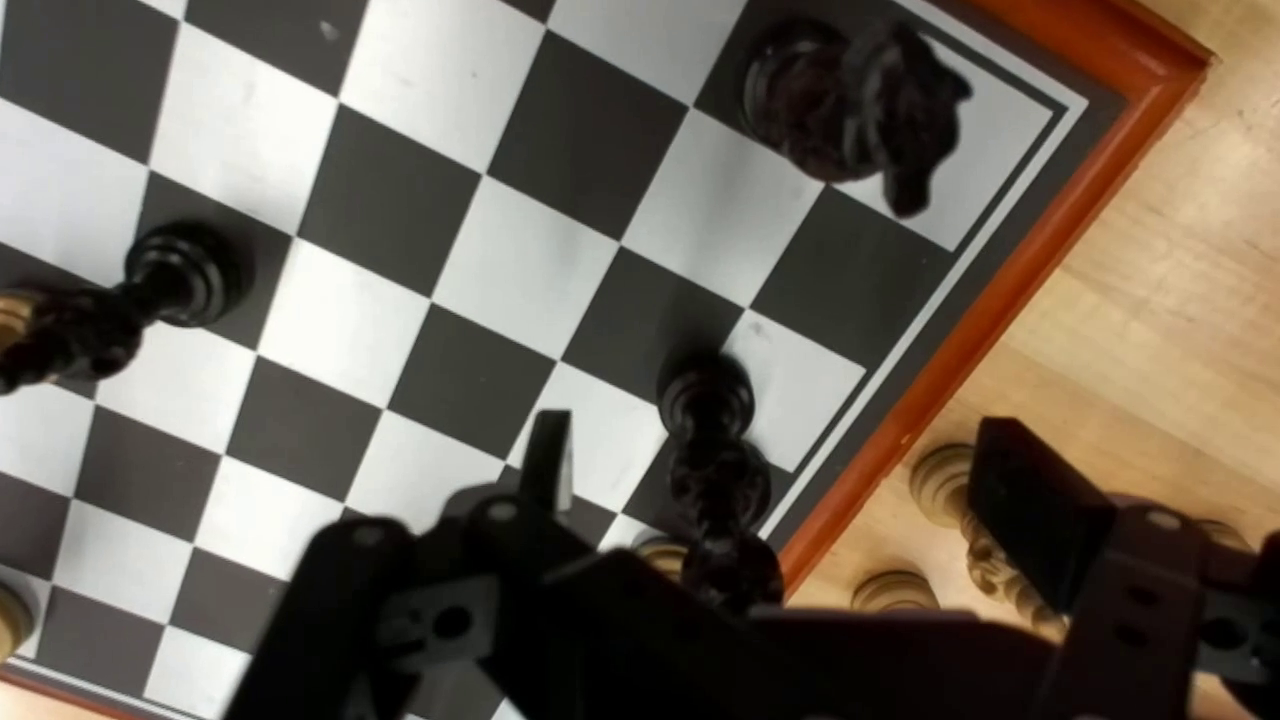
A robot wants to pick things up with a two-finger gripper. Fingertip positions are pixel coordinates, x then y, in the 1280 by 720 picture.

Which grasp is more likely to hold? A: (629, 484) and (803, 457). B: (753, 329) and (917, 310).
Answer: A

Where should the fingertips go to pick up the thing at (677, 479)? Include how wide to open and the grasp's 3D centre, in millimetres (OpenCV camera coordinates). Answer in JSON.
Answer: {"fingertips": [[629, 482], [810, 468]], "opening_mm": 46, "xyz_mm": [20, 29, 186]}

